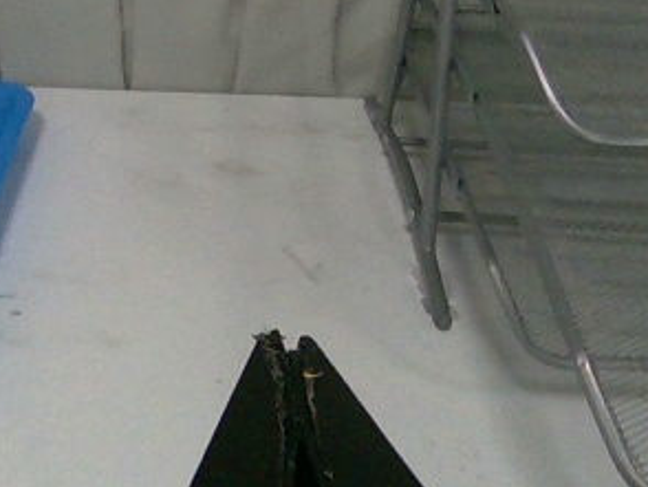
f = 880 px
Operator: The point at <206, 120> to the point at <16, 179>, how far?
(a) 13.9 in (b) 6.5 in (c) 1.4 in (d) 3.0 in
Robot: b
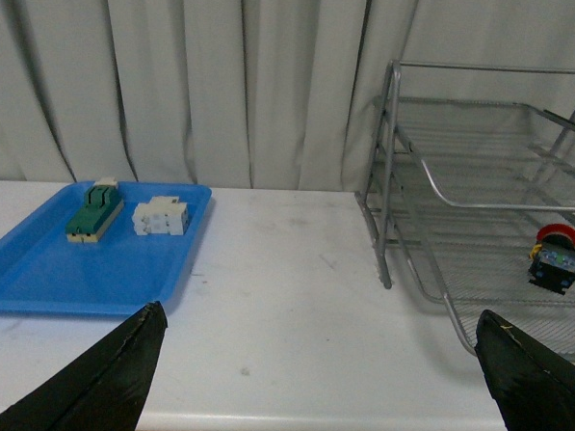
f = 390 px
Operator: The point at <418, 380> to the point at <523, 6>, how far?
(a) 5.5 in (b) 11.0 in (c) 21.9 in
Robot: c
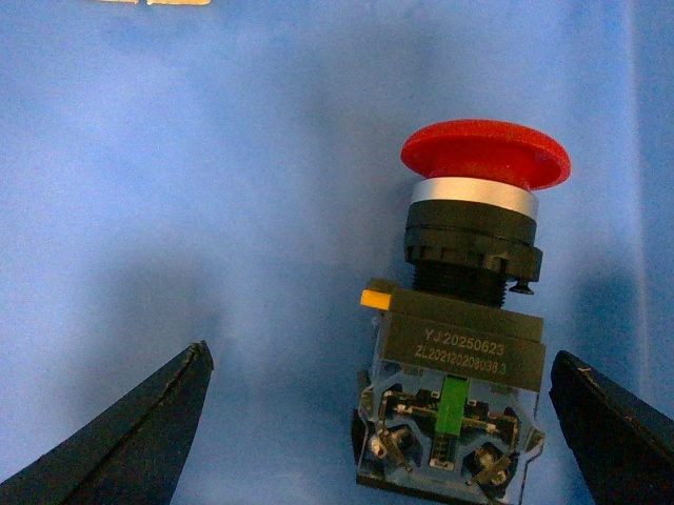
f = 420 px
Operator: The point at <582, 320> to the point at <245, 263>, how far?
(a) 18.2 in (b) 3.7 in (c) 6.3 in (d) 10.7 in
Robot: b
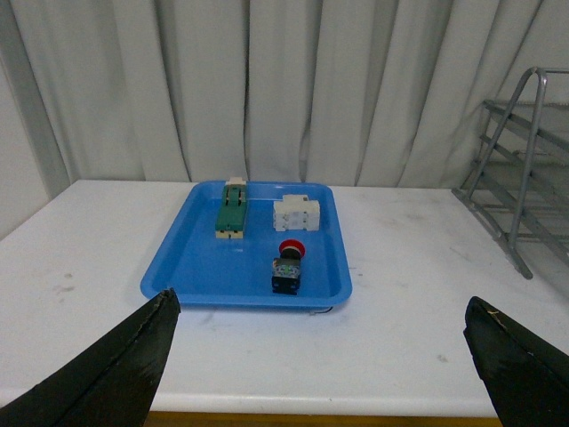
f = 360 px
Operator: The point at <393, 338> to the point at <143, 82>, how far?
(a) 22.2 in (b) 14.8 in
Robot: a
